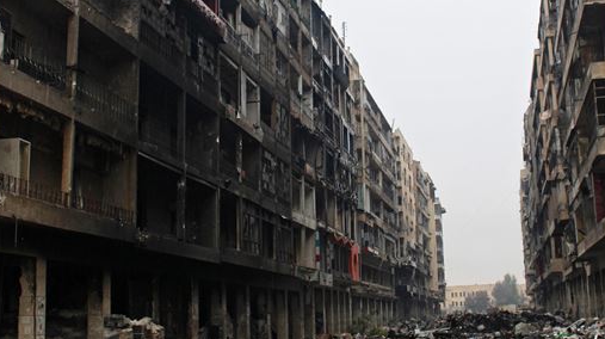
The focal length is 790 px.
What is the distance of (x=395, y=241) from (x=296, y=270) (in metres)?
36.8

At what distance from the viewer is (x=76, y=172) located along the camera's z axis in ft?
72.7

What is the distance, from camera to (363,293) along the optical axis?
58657mm

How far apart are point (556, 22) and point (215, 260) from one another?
25.2 meters

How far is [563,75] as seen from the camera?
39594mm

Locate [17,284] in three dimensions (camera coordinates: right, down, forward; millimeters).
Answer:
(-7415, 2994, 21198)

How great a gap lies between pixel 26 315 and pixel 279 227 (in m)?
20.5

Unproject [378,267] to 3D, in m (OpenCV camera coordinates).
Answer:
(6.40, 8.22, 65.87)

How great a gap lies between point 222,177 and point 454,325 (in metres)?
19.7

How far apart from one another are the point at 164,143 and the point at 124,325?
8.54m

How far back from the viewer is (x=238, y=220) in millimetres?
32436

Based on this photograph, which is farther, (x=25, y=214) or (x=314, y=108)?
(x=314, y=108)

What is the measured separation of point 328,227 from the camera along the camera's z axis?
156 ft

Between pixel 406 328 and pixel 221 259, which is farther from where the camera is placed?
pixel 406 328

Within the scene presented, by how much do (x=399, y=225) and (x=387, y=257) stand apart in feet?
31.2

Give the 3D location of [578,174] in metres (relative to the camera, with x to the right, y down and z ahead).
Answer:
(13.20, 0.27, 37.06)

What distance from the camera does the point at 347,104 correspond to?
189ft

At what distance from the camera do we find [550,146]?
171 ft

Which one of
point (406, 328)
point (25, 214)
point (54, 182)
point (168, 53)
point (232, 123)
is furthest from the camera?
point (406, 328)

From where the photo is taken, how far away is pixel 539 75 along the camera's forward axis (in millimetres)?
58622

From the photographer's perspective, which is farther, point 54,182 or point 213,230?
point 213,230

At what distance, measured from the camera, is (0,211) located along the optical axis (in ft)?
55.5

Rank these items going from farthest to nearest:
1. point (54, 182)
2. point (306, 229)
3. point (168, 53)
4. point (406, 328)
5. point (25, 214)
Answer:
point (406, 328) > point (306, 229) > point (168, 53) > point (54, 182) > point (25, 214)
